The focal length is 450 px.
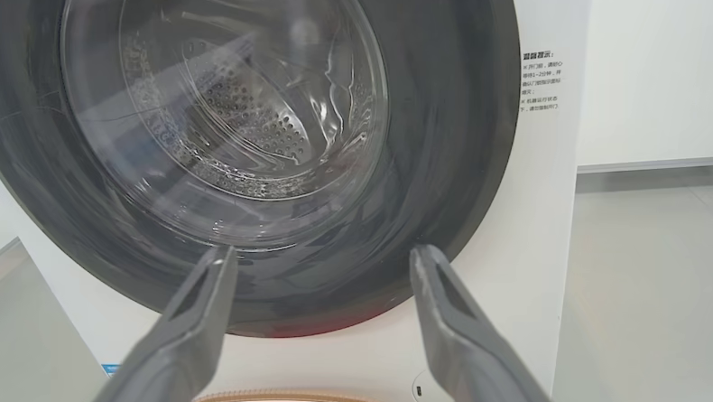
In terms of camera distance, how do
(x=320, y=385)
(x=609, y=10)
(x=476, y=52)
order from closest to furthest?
(x=476, y=52) → (x=320, y=385) → (x=609, y=10)

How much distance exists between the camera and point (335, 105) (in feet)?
1.438

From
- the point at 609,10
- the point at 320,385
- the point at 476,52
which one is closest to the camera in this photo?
the point at 476,52

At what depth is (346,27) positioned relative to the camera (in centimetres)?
38.8

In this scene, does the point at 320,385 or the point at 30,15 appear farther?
the point at 320,385

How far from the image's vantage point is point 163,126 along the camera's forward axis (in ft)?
1.507

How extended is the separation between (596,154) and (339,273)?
838 millimetres

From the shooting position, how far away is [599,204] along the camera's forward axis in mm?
1087

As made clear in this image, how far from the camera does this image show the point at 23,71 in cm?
40.5

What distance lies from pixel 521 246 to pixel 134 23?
0.423 m

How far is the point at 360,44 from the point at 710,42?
904 millimetres

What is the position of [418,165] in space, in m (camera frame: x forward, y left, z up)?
(0.400, -0.054, 0.031)

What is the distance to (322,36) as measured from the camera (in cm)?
40.4

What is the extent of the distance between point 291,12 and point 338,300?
27.3cm

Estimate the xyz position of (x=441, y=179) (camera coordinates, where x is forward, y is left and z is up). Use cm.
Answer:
(39.6, -7.4, 1.8)

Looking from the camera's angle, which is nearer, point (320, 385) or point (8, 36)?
point (8, 36)

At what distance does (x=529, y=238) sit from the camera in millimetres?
449

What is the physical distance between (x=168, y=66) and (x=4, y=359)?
0.878 meters

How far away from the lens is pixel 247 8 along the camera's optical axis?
401 mm

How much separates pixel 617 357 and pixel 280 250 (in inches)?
21.98

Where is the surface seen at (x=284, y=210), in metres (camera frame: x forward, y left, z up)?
(0.468, 0.076, -0.010)

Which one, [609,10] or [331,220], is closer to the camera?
[331,220]

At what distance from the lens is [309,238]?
18.08 inches
